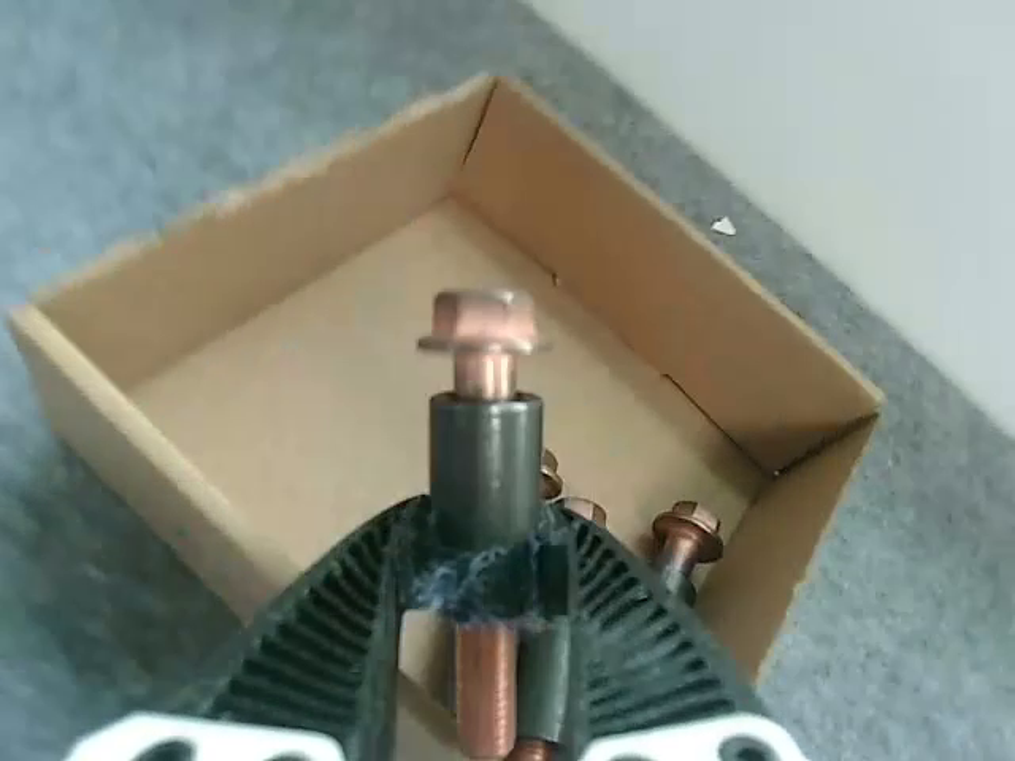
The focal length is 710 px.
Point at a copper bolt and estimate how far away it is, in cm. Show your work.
Pixel: (685, 531)
Opposite edges: (663, 514), (700, 563)
Span in the image = sqrt((700 - 663)^2 + (563 - 514)^2) = 61 px
Physical span: about 1.7 cm
Depth = focal length * physical span / span in the image = 710 * 1.7 / 61 = 19.8 cm
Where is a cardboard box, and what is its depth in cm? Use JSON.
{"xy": [230, 368], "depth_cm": 19.3}
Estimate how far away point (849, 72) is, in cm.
28.1
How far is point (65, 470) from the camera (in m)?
0.169
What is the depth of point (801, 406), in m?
0.221
